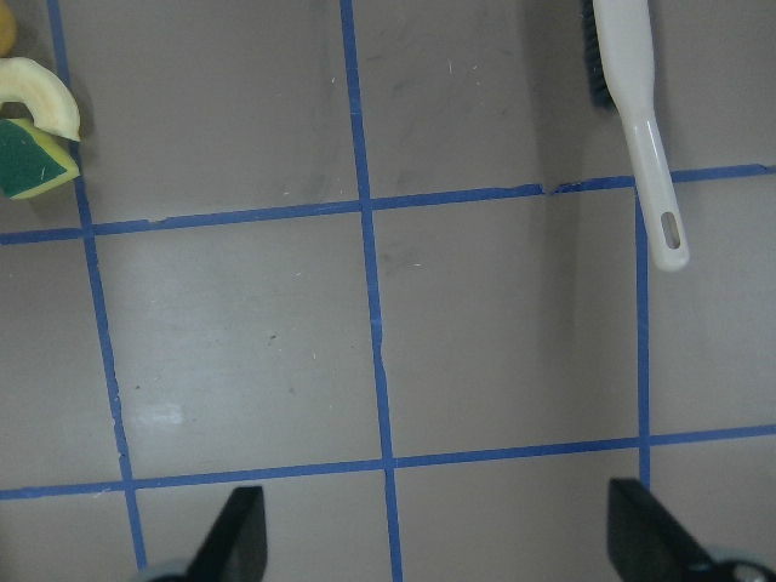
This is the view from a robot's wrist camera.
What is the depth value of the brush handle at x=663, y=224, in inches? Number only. 16.3
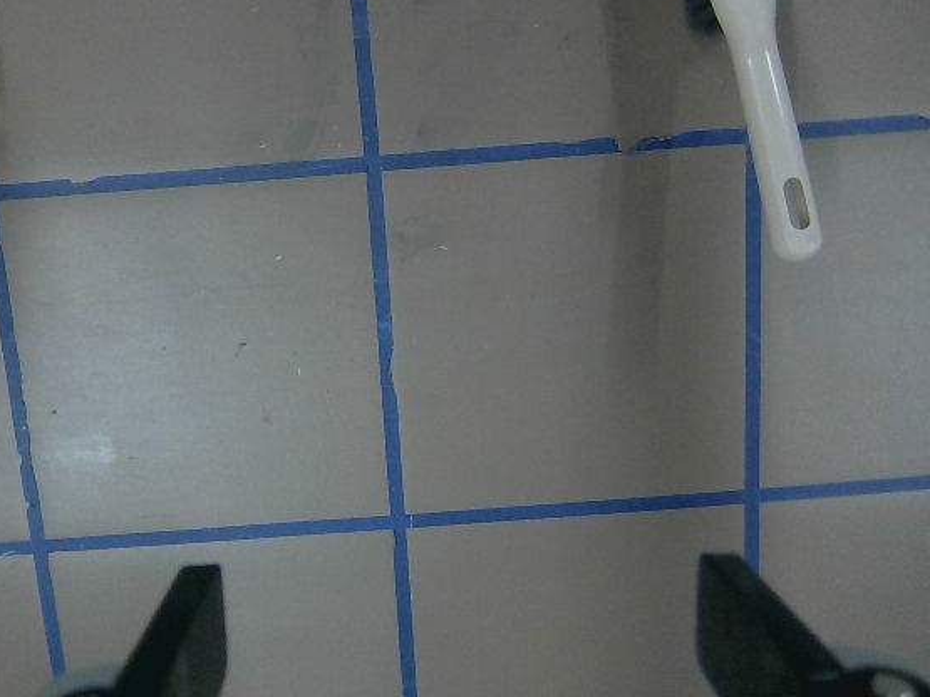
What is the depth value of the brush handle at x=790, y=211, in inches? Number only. 16.1
